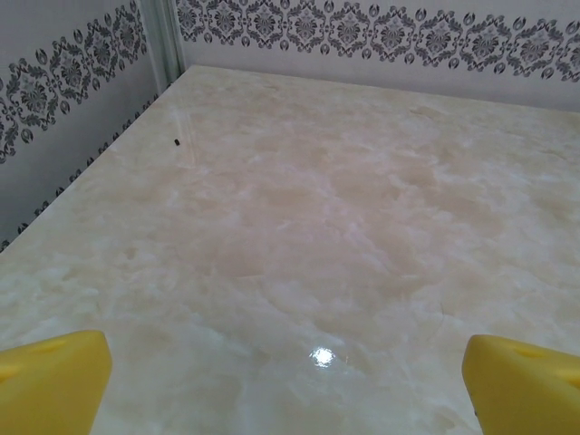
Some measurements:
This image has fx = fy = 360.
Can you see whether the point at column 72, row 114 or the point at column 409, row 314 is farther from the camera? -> point at column 72, row 114
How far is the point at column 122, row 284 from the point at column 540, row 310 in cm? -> 32.9
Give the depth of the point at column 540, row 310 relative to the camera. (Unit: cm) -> 27.2
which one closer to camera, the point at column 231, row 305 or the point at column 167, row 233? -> point at column 231, row 305
